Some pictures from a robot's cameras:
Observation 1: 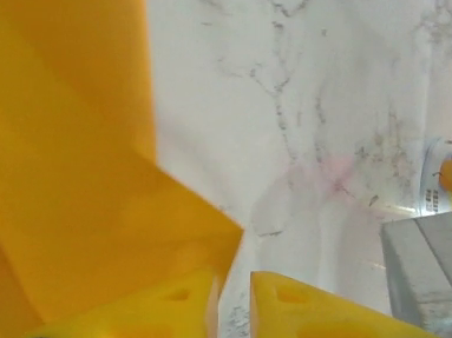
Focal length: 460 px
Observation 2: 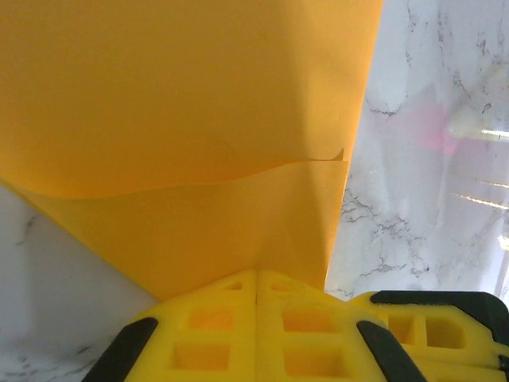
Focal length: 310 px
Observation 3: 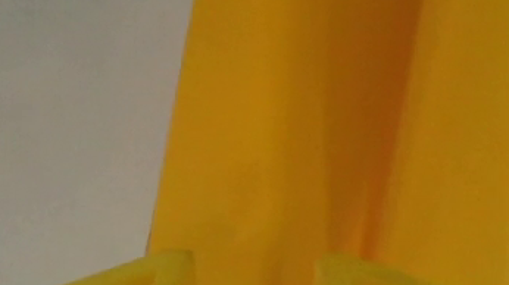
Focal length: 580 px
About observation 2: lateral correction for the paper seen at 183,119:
left
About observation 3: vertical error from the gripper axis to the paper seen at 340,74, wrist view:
0.3 centimeters up
